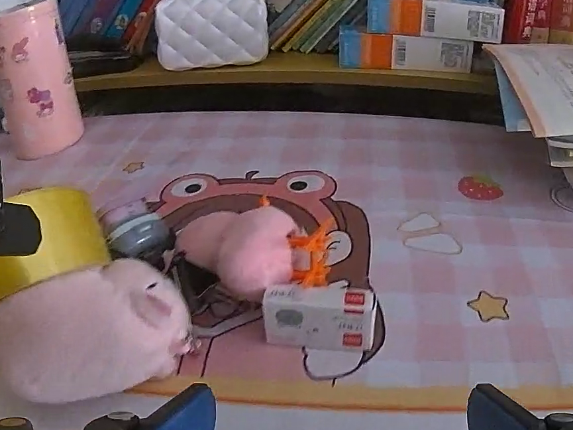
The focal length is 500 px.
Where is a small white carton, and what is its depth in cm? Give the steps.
Position in the image: (319, 321)
Edges: (263, 315), (374, 320)
Apparent size = √((374 − 263)² + (320 − 315)²) = 111 px
True size ≈ 5.6 cm
Distance = focal length × true size / apparent size = 500 × 5.6 / 111 = 25.2 cm
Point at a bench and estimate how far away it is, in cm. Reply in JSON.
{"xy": [422, 78], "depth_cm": 49.5}
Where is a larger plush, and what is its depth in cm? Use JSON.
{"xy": [84, 341], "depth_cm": 20.0}
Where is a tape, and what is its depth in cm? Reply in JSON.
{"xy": [51, 245], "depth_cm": 19.9}
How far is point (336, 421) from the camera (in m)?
0.23
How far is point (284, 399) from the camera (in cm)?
23.7
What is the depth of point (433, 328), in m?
0.27
